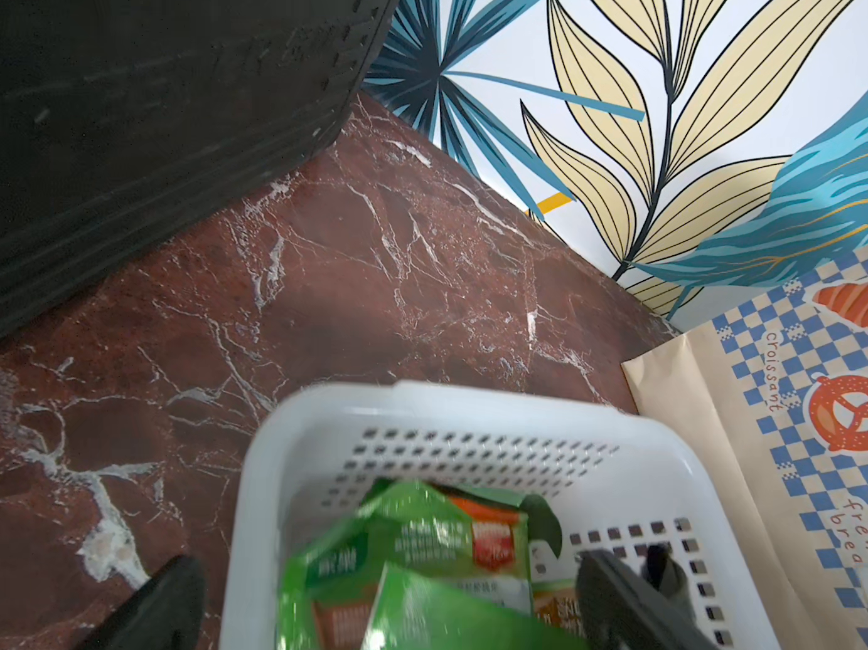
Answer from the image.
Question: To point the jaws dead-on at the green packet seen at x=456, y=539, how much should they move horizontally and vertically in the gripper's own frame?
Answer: right by 0.030 m and down by 0.077 m

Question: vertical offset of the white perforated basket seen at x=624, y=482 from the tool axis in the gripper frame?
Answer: down by 0.101 m

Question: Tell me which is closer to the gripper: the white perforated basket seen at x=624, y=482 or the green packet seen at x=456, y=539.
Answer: green packet

